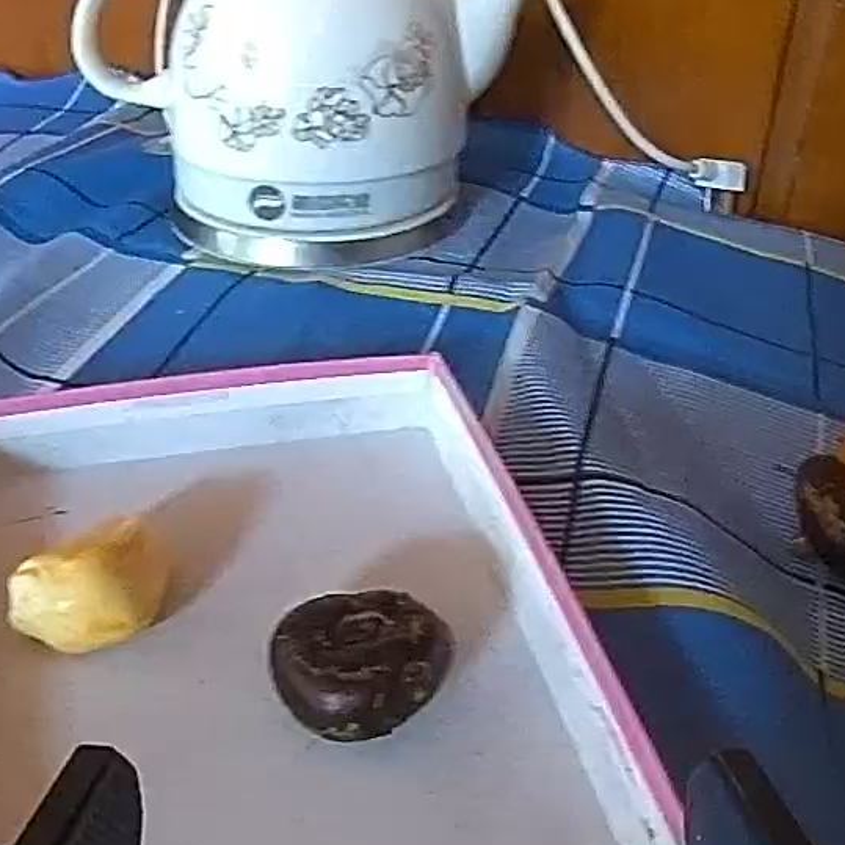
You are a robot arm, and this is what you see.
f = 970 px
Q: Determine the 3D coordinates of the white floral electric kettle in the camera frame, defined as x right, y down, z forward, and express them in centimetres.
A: -3.6, -18.9, 39.1
